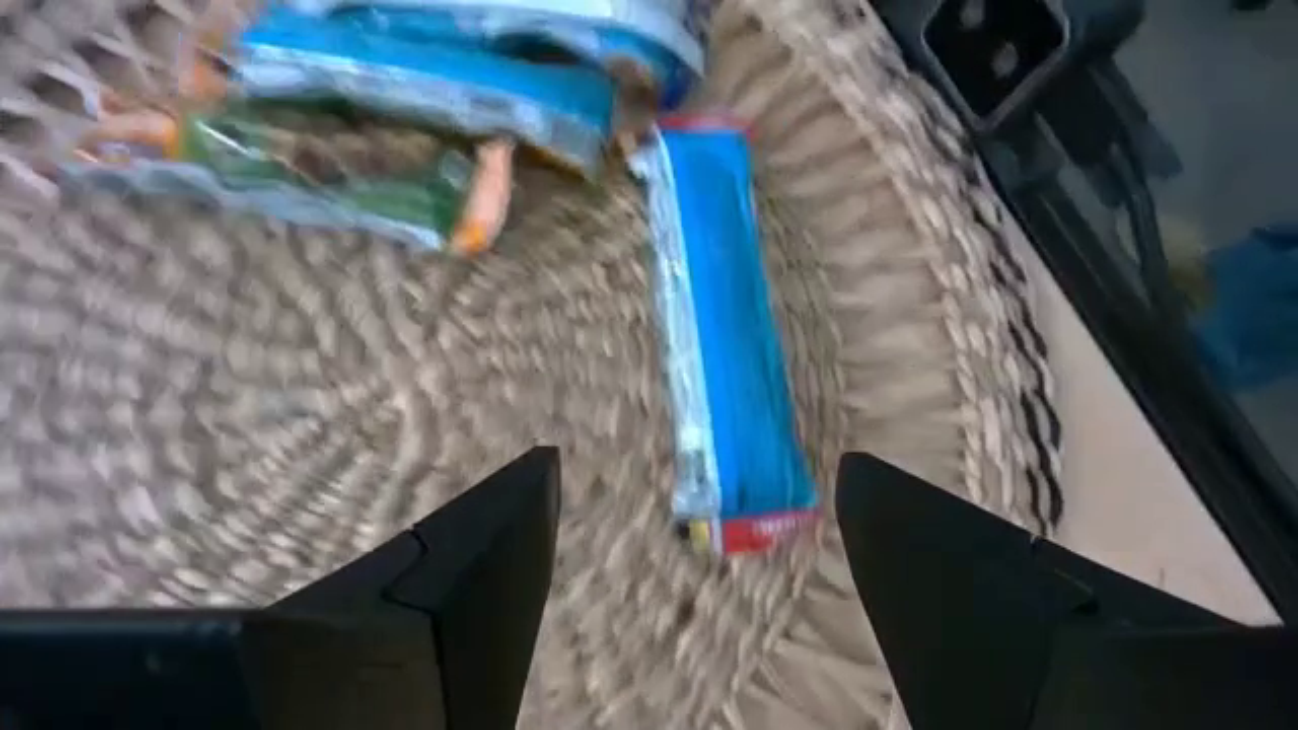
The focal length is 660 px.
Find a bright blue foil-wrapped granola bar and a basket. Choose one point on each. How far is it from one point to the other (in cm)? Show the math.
Bright blue foil-wrapped granola bar: at (741, 465), depth ≈ 17.1 cm
Basket: at (276, 378), depth ≈ 18.9 cm
Difference across the image ≈ 13.3 cm
Depth difference = 18.9 - 17.1 = 1.8 cm
Total distance = √(difference across the image² + depth difference²) = √(13.3² + 1.8²) = 13.4 cm
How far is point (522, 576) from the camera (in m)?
0.083
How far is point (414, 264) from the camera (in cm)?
19.8
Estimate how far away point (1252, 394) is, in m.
0.202
